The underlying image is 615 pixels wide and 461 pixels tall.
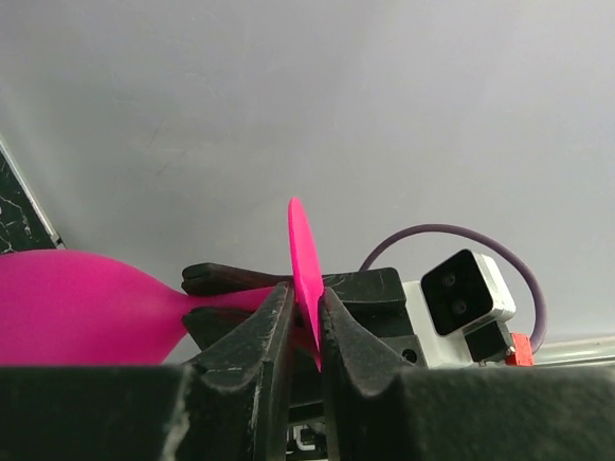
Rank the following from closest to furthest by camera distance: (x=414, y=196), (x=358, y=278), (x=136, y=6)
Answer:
(x=358, y=278) → (x=136, y=6) → (x=414, y=196)

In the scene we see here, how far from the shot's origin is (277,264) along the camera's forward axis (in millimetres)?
664

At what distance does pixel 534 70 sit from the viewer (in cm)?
49.0

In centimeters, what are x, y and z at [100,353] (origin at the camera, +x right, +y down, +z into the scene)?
(-8.1, 4.8, 16.0)

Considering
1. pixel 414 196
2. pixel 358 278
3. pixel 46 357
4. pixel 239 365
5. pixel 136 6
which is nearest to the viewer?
pixel 239 365

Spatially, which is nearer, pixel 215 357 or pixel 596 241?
pixel 215 357

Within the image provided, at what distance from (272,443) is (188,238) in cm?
60.4

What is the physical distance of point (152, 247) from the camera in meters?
0.666

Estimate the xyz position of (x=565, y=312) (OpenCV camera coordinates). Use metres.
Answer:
(0.421, 0.134, 0.665)

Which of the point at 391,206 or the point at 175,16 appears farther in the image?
the point at 391,206

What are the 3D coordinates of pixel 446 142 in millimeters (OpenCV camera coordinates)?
(182, -116, 542)

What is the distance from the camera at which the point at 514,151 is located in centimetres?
54.0

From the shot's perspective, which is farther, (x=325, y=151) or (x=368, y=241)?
(x=368, y=241)

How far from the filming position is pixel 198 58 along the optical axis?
0.517 meters

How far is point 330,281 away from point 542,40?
436 mm

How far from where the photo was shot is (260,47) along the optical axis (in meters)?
0.504

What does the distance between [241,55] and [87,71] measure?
0.678 ft

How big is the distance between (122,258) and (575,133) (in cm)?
68.8

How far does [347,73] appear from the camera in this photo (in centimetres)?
51.0

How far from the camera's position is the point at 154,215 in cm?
63.5

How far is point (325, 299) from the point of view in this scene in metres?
0.119

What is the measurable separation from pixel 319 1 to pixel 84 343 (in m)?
0.452

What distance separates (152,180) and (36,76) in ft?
0.640
